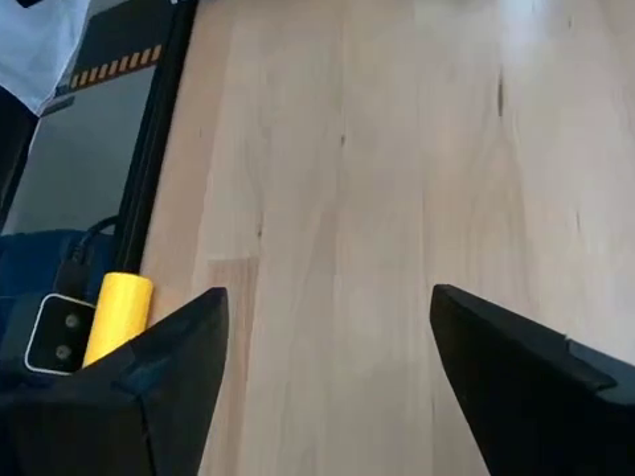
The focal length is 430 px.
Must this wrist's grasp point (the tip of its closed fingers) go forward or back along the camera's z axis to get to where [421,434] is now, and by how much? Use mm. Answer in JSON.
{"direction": "forward", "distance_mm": 80}

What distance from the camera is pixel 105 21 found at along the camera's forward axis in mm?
1978

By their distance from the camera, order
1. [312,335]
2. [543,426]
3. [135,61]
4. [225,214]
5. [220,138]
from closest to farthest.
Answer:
[543,426] → [312,335] → [225,214] → [220,138] → [135,61]

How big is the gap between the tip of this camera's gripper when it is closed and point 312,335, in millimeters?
119

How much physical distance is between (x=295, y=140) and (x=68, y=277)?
0.167 meters

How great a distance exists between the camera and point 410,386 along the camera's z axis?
19.8cm

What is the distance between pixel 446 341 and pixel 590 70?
0.658 feet

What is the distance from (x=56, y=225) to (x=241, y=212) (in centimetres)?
152.5

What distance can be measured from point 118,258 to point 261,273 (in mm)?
112

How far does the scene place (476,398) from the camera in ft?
0.289

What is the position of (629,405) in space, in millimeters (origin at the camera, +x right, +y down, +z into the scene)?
(38, 20, 55)

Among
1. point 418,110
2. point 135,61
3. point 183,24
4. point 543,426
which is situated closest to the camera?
point 543,426

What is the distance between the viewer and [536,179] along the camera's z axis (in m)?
0.215

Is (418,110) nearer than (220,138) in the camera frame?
Yes

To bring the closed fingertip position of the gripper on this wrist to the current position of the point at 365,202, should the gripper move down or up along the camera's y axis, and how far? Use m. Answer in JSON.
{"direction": "up", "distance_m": 0.038}

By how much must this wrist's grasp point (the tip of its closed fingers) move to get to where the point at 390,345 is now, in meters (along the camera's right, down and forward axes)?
(0.032, 0.033, 0.099)

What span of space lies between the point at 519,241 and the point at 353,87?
0.141 m

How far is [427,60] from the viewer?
0.267 metres

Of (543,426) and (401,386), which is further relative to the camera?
(401,386)

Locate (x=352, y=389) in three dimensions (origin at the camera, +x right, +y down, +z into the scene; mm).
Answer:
(16, 72, 207)

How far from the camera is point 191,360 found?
0.076m

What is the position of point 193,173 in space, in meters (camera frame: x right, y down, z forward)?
(-0.089, -0.046, 0.302)

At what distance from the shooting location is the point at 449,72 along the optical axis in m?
0.258

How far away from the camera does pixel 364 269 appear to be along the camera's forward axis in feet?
0.749

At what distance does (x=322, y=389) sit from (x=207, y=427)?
13.1 centimetres

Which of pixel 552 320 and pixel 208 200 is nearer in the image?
pixel 552 320

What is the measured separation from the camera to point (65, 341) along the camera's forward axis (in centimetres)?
23.5
